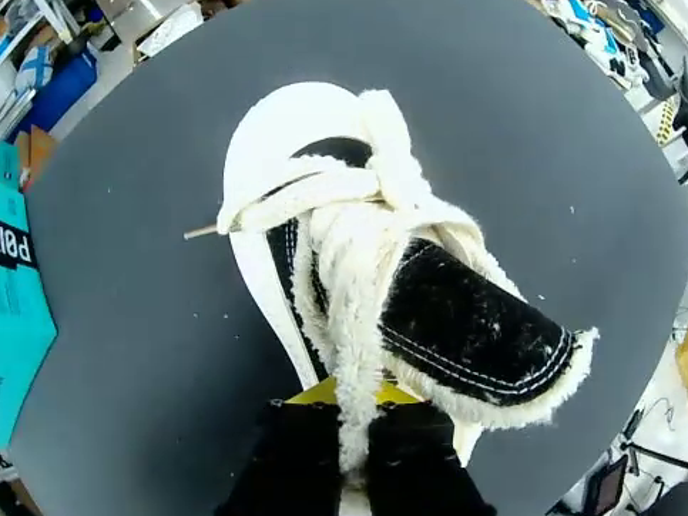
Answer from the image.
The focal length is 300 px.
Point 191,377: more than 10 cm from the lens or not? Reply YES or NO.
YES
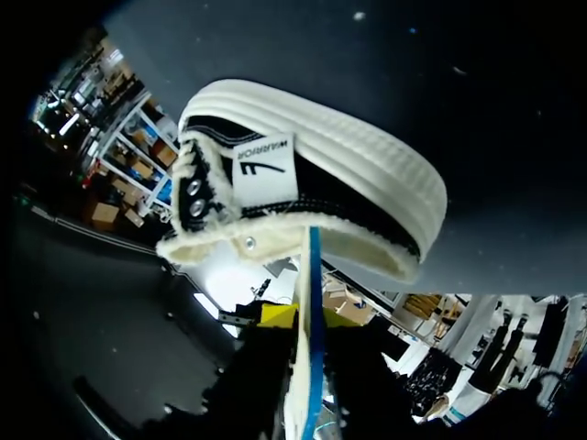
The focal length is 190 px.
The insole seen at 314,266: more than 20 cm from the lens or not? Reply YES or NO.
NO
